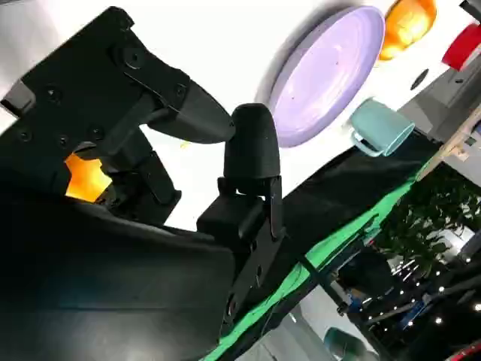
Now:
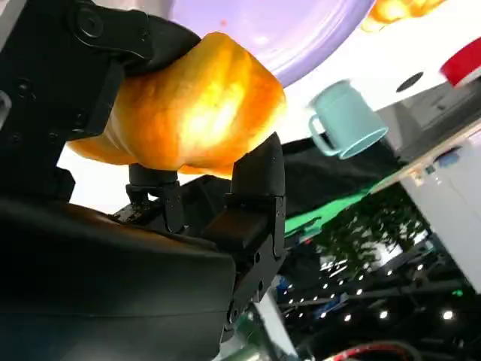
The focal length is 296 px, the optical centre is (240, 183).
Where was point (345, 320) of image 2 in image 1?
[436, 322]
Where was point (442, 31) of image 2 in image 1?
[431, 39]
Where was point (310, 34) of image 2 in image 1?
[341, 82]
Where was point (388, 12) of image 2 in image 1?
[389, 53]
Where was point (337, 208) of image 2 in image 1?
[391, 202]
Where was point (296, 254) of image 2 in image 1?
[362, 262]
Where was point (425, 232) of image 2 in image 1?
out of view
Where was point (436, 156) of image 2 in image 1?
[472, 127]
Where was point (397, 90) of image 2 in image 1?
[411, 88]
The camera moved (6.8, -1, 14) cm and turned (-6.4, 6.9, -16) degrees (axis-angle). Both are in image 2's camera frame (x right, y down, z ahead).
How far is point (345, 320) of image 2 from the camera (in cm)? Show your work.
Same point in image 1: (436, 322)
Lens distortion: small
Corrected for the turn = (436, 322) rotated by (6.4, -6.9, 16) degrees = (345, 315)
Shift in y = 315 - 320 = -5 px, too small to triangulate
Depth by eye ≈ 513.0 cm
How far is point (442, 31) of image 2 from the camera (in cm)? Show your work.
Same point in image 1: (431, 39)
Lens distortion: small
Corrected for the turn = (431, 39) rotated by (6.4, -6.9, 16) degrees = (427, 63)
Shift in y = 63 - 31 = 32 px
Pixels from centre = 63 - 183 = -120 px
Depth = (focal length · move down - pixels from centre · move ahead) / shift = (296 · (-1) - (-120) · 14) / 32 = (-296 - (-1680)) / 32 = 1384 / 32 = 43.2 cm
